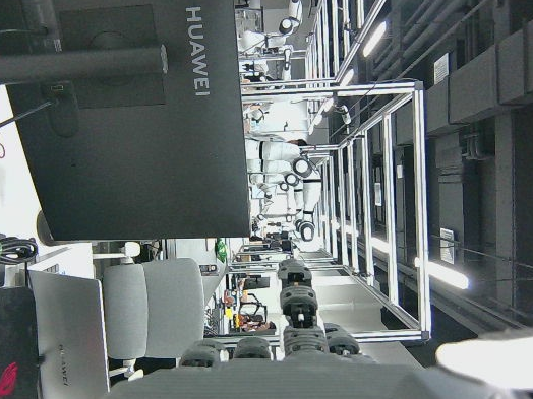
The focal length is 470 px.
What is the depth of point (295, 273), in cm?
24.0
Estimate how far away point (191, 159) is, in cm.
66.7
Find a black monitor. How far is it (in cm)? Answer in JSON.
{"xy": [135, 157], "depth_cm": 67.3}
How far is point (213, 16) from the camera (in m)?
0.59
